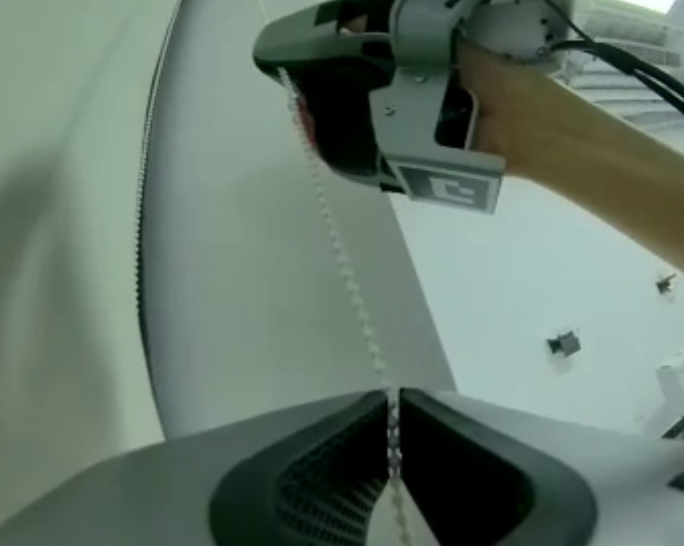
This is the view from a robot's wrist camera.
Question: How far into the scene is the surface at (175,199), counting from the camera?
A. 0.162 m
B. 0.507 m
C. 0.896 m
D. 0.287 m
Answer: D.

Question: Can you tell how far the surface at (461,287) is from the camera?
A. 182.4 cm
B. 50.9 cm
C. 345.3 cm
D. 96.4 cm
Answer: A.

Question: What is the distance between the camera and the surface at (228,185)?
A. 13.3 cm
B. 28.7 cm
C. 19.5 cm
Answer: B.

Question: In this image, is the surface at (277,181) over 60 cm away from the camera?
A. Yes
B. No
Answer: B.

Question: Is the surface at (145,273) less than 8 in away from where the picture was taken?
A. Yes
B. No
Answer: B.

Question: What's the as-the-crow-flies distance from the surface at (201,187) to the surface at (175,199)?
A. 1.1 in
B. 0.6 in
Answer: A.

